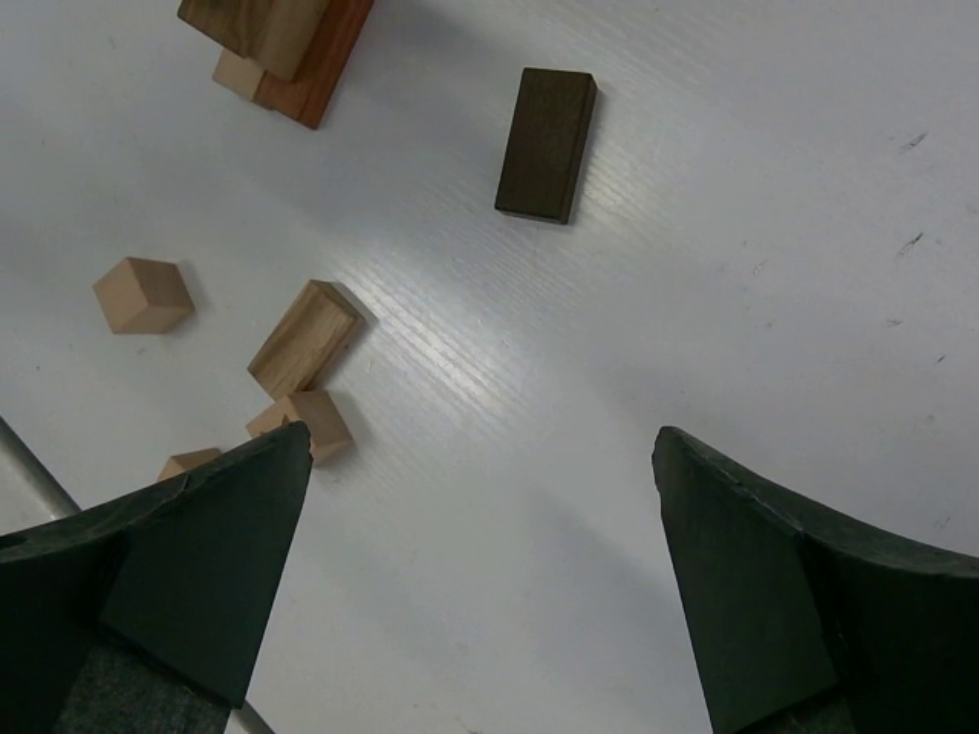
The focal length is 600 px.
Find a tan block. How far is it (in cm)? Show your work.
Position in the image: (144, 298)
Endpoints: (127, 259), (158, 332)
Size in pixels = √((158 - 127)² + (332 - 259)²) = 79 px
Physical size ≈ 4.2 cm
Depth = focal length · physical size / size in pixels = 600 · 4.2 / 79 = 31.9 cm
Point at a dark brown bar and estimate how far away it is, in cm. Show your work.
Position in the image: (556, 100)
Endpoints: (530, 216), (562, 71)
Size in pixels = √((562 - 530)² + (216 - 71)²) = 148 px
Physical size ≈ 5.9 cm
Depth = focal length · physical size / size in pixels = 600 · 5.9 / 148 = 23.9 cm
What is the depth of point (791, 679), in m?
0.078
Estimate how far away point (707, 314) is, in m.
0.241
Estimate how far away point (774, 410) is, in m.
0.234
